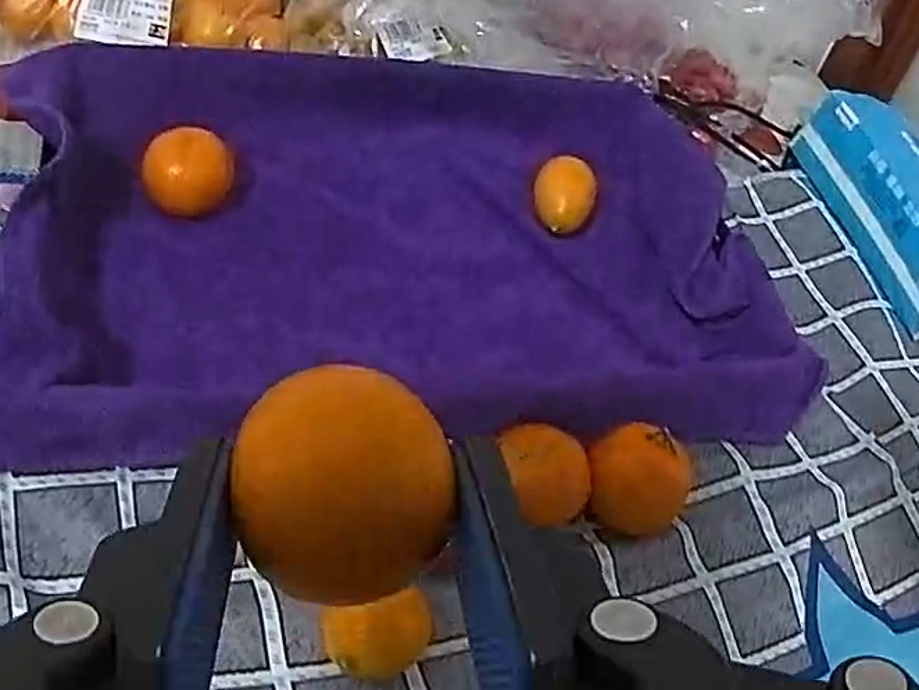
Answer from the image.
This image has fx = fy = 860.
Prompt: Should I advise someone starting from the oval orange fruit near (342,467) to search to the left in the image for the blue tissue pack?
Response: No

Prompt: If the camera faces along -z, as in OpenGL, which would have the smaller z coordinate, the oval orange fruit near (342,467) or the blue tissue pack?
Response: The blue tissue pack

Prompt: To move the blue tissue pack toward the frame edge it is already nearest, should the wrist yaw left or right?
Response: Left

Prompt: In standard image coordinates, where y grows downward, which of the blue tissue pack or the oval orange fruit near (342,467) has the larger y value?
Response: The oval orange fruit

